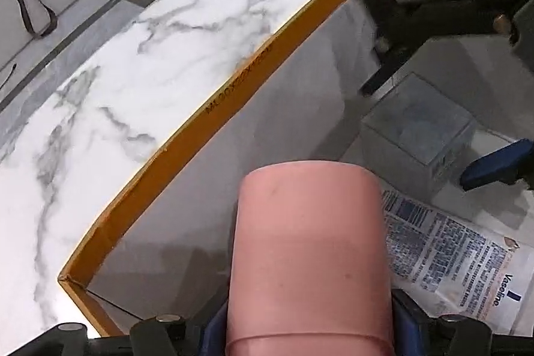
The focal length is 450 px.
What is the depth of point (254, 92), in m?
0.182
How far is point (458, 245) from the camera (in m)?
0.234
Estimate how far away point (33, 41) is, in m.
1.245
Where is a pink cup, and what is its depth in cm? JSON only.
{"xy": [311, 313], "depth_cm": 11.7}
